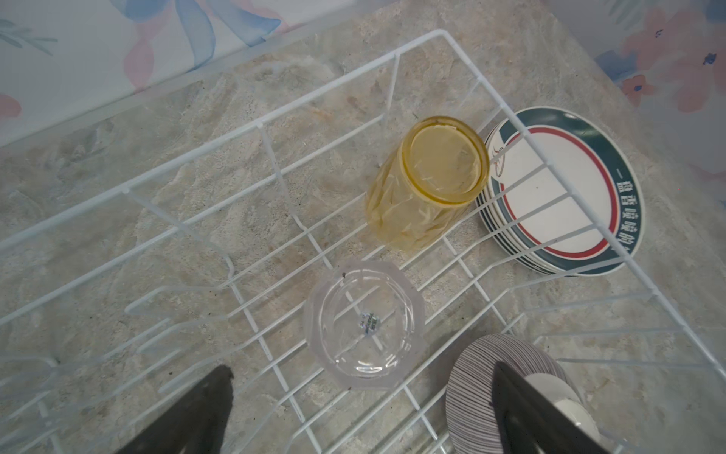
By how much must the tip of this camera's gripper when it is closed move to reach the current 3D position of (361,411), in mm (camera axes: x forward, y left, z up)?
(135, -5, -100)

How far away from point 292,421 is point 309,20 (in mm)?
445

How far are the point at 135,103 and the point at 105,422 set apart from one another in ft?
0.952

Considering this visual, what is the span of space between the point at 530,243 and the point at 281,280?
0.241m

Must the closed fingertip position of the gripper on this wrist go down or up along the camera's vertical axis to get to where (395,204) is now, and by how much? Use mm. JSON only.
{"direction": "up", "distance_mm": 71}

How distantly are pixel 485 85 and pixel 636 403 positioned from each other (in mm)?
340

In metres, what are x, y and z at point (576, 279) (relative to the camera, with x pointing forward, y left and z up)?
(0.291, -0.252, -0.049)

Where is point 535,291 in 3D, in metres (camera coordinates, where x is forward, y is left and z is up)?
(0.280, -0.198, -0.060)

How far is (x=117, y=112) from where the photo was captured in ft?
0.893

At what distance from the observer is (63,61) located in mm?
242

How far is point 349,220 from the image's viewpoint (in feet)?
0.898

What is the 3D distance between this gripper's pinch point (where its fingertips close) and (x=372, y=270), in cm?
6.2

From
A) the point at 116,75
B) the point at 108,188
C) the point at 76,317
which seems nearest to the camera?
the point at 76,317

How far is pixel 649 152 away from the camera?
1.156ft

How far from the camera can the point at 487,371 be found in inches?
7.81

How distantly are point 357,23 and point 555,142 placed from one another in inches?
11.42

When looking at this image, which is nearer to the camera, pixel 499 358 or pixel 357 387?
pixel 357 387

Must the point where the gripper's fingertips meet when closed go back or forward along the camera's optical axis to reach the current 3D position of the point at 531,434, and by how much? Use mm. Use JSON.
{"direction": "back", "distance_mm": 22}

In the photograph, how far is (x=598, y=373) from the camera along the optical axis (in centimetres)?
26.6

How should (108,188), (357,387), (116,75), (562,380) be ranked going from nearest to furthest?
(357,387) → (562,380) → (108,188) → (116,75)

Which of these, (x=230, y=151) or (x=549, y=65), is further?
(x=549, y=65)

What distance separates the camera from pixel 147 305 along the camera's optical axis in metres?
0.229

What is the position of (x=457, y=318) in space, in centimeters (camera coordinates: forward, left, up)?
(26.1, -10.4, -8.2)

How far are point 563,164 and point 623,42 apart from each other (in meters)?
0.280

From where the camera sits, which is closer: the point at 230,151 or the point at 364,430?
the point at 364,430

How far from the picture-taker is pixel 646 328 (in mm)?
286

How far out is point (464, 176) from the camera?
0.172 metres
